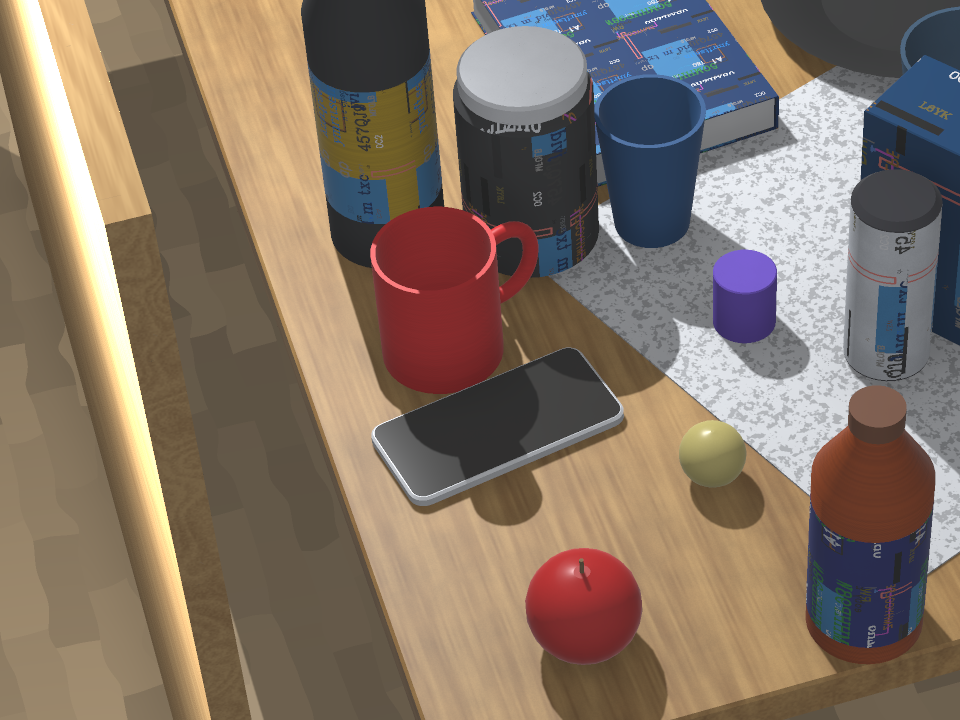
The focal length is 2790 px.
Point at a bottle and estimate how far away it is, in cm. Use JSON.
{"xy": [869, 533], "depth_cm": 147.7}
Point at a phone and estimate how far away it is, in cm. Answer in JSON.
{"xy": [496, 426], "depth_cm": 168.8}
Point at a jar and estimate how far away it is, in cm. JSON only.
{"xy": [529, 143], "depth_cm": 169.4}
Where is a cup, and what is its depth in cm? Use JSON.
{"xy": [650, 155], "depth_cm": 172.6}
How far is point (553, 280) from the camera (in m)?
1.78
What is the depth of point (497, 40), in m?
1.72
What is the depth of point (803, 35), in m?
1.91
